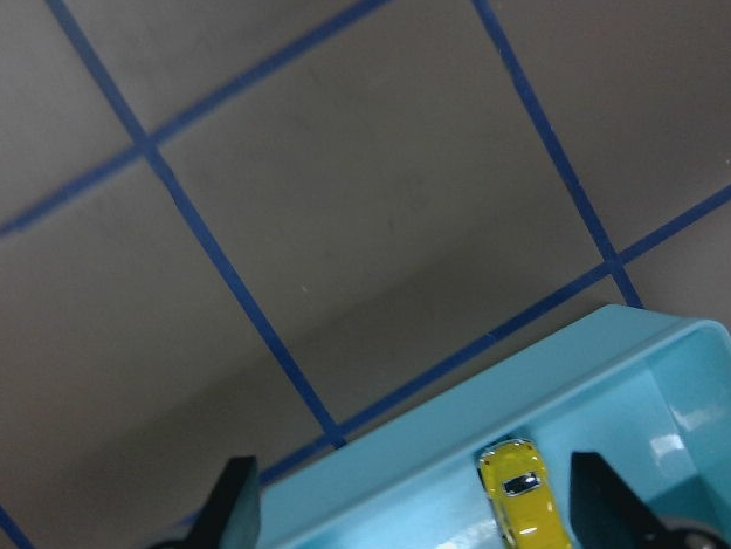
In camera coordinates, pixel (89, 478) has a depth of 39.7 centimetres.
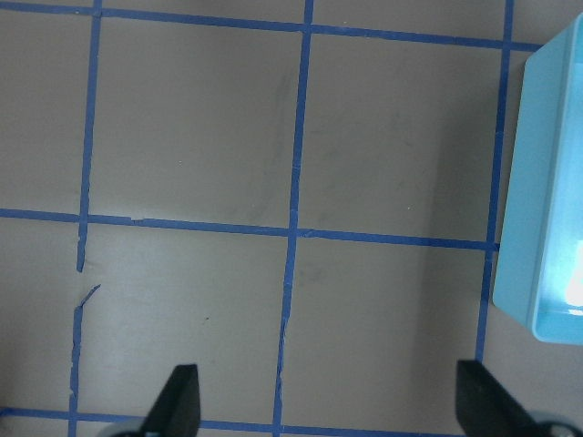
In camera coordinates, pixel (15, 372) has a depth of 50.6 centimetres.
